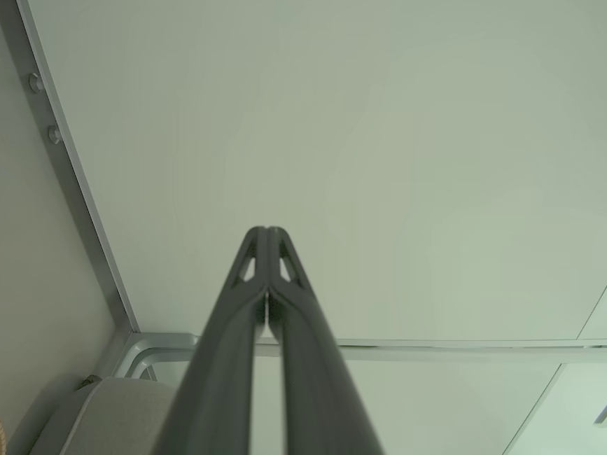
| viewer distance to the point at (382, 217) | 25.9 inches |
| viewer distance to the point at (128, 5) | 17.9 inches |
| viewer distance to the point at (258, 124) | 22.1 inches |
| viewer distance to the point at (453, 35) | 19.1 inches |
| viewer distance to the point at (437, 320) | 32.0 inches |
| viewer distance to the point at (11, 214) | 19.9 inches |
